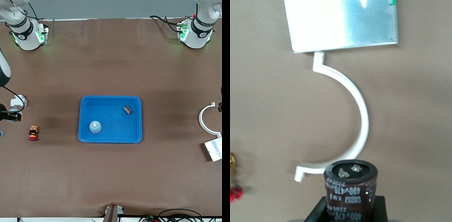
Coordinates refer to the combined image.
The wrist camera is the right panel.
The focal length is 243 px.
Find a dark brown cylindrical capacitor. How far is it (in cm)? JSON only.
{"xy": [350, 185], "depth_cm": 12.2}
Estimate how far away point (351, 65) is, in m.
0.345
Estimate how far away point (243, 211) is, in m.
0.421
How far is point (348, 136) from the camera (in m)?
0.379
